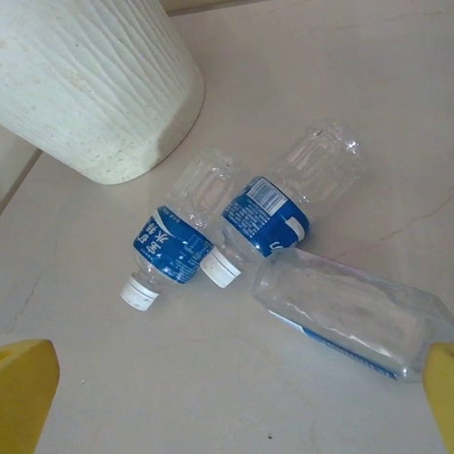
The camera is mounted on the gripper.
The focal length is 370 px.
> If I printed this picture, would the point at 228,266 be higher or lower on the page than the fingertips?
higher
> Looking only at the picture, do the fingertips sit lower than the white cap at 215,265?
yes
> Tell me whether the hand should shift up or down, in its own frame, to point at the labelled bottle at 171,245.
down
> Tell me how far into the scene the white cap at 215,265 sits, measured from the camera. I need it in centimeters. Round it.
30
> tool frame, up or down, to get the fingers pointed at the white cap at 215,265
down
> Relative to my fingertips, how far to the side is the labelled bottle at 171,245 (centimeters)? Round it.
6 to the left
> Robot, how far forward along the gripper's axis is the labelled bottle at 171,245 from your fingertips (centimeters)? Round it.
21
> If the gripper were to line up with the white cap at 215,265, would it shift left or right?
left
